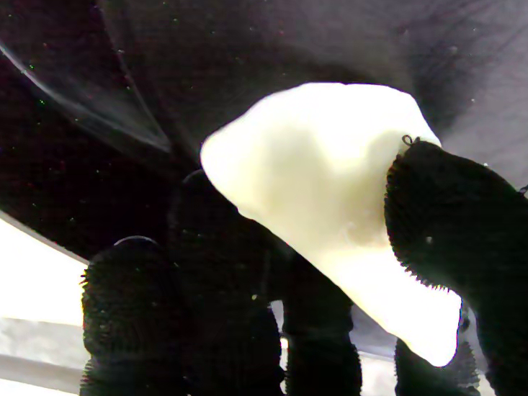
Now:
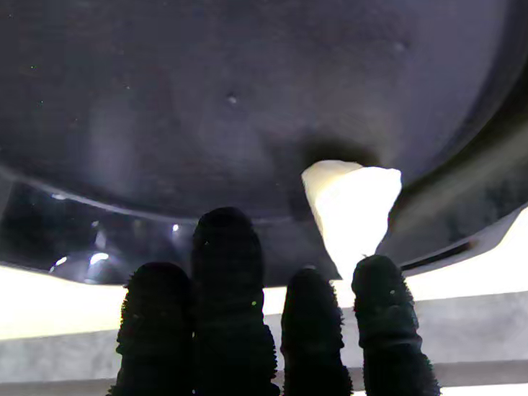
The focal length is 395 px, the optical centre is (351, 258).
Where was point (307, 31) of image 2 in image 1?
out of view
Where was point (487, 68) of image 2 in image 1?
out of view
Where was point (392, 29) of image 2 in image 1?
out of view
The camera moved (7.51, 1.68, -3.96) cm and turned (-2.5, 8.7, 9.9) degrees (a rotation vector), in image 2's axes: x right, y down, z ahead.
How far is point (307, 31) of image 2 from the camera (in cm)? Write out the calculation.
Match in image 1: out of view, so can't triangulate
Depth ≈ 10.5 cm
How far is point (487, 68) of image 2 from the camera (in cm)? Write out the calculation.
Match in image 1: out of view, so can't triangulate
Depth ≈ 12.1 cm
